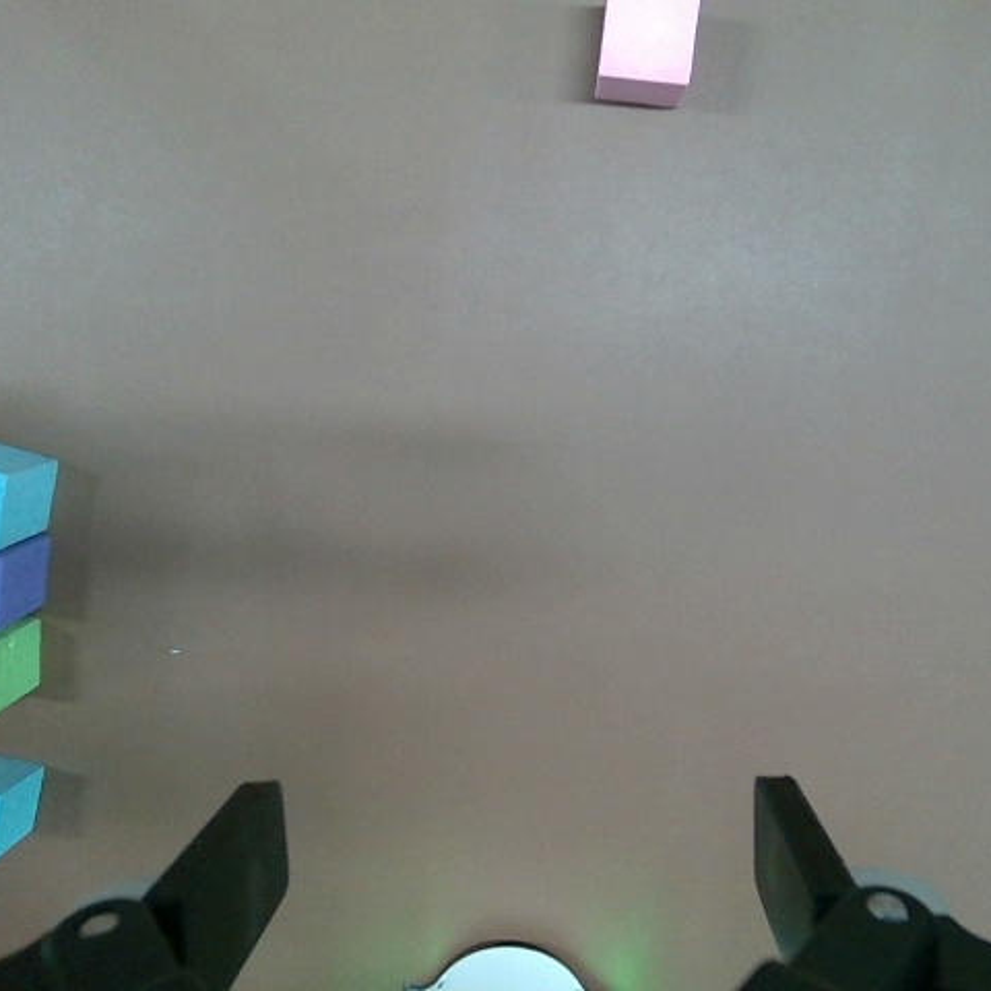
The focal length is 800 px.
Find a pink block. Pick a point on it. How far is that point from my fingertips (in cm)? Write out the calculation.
Where the fingertips would meet: at (522, 789), depth ≈ 16.4 cm
Pink block: at (645, 67), depth ≈ 50.8 cm
Ahead = object depth − fingertip depth = 50.8 − 16.4 = 34.4 cm
Right of the fingertips ≈ 5.6 cm
Down from the fingertips ≈ -33.6 cm
Total distance = √(ahead² + right² + down²) = √(34.4² + 5.6² + (-33.6)²) = 48.4 cm
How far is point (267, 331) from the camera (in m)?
0.60
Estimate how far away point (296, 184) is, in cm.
57.9
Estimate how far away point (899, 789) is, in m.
0.69
